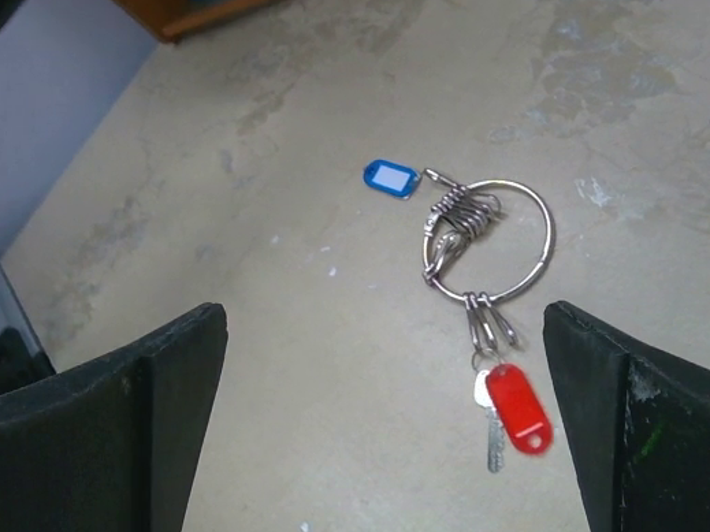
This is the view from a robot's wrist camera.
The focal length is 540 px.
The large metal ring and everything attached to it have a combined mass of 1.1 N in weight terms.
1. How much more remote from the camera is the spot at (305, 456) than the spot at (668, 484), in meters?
About 0.261 m further away.
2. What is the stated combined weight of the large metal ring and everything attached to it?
1.1 N
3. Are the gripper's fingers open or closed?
They are open.
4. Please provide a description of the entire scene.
A large metal ring holding several small metal clips lies on a worn, stained beige surface, with a key and a red tag at its lower side and a blue tag with a white label near its top. Two dark gripper fingers enter from the lower left and lower right. A bluish-grey surface and part of a brown object are visible toward the upper left.
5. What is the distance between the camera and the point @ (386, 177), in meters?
About 0.391 m.
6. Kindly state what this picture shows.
The picture shows a metal key ring with clips, a key, and red and blue tags lying on a worn surface between two dark gripper fingers.
